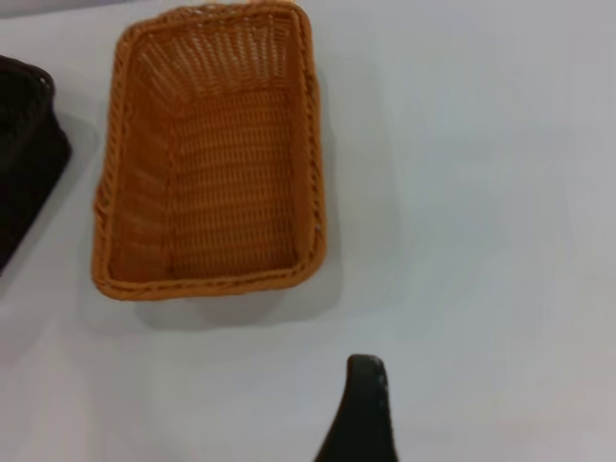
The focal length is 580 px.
**Estimate how far from the lens the surface at (317, 357) is. Tell me briefly.**
Looks like 519 millimeters.

**Range to the surface at (15, 445)? Tell me briefly.**
Looks like 526 millimeters.

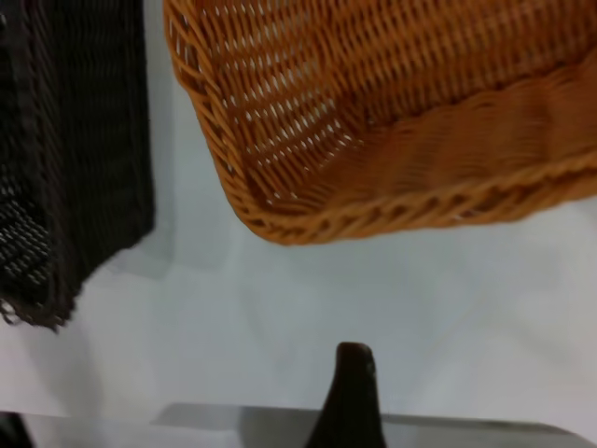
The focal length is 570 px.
**Estimate how far from the lens the surface at (426, 88) is. Tell me briefly.**
Looks like 310 millimeters.

**Range to the surface at (87, 242)? Tell me briefly.**
Looks like 387 millimeters.

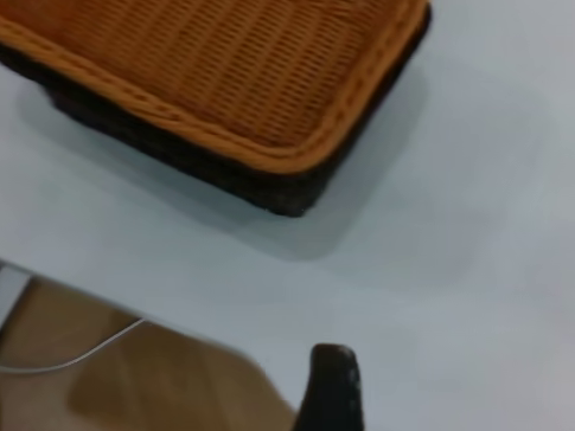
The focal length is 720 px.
**Estimate how far from the lens the surface at (550, 92) is. Tell me briefly.**
Looks like 585 millimeters.

**Range to the surface at (50, 270)? Tell me briefly.**
Looks like 544 millimeters.

